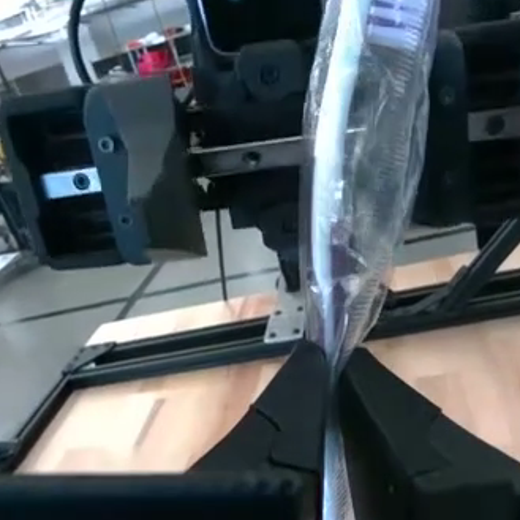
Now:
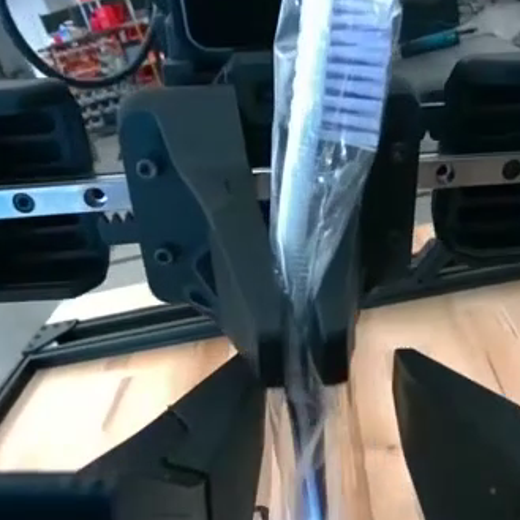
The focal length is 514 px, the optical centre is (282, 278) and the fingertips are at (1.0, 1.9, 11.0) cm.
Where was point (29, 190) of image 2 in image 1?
[86, 170]
